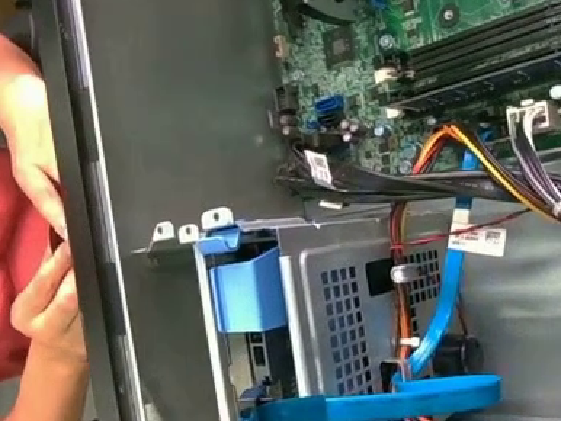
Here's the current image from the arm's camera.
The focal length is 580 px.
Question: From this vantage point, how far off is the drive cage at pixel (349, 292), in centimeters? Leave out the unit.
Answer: 24.3

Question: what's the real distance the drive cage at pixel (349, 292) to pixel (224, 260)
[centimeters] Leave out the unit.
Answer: 5.5

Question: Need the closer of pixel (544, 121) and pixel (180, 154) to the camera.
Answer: pixel (544, 121)

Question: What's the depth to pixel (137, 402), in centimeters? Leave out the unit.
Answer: 25.0

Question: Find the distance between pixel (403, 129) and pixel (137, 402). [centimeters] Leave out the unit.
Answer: 19.8

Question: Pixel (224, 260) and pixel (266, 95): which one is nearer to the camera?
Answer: pixel (224, 260)

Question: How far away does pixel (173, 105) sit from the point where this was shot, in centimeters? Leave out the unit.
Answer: 30.6

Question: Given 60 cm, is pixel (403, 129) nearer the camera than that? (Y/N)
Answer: Y

